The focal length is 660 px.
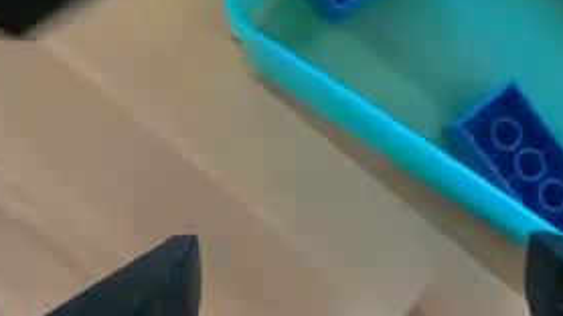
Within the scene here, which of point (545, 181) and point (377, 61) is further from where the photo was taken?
point (377, 61)

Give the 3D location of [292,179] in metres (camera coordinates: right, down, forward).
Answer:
(0.005, 0.009, 0.282)

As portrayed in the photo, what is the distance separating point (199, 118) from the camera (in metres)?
0.28

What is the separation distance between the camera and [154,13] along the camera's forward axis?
286 millimetres

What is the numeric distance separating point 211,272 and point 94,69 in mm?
98

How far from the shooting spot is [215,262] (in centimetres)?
27.4

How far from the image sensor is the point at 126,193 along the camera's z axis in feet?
0.90

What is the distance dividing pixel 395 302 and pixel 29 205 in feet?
0.51

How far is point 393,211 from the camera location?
11.21 inches

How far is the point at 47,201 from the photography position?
0.886 ft

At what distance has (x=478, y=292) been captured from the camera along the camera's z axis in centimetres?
28.4

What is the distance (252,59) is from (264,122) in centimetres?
2.8

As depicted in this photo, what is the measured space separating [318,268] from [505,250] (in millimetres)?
84

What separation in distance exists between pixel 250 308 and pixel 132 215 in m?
0.06

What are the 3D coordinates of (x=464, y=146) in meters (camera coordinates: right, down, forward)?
(0.078, -0.005, 0.275)

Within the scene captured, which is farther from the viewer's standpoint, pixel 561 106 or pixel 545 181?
pixel 561 106

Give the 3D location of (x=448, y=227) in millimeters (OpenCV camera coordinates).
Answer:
(74, 31, 286)

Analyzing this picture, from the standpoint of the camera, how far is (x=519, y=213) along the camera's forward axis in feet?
0.74

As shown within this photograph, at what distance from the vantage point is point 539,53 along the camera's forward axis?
0.30 metres

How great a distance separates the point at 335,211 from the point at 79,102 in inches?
4.60
